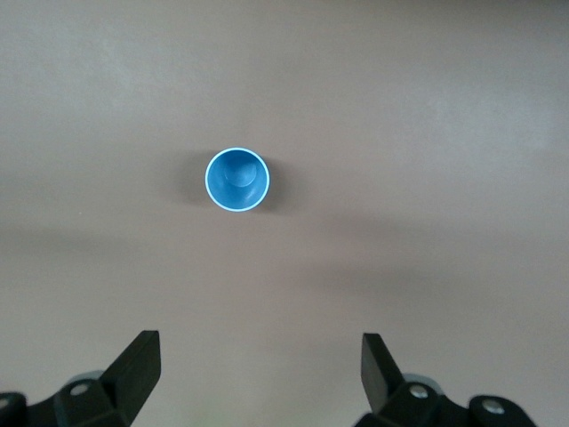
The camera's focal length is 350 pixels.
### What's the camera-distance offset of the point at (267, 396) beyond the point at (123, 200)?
92 millimeters farther.

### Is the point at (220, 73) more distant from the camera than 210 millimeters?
yes

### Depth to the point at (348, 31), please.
Approximately 486 millimeters.

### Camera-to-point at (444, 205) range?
I'd say 553 millimeters.

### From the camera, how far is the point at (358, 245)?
Roughly 561 millimeters from the viewpoint.

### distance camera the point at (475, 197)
It's about 553 millimeters away.

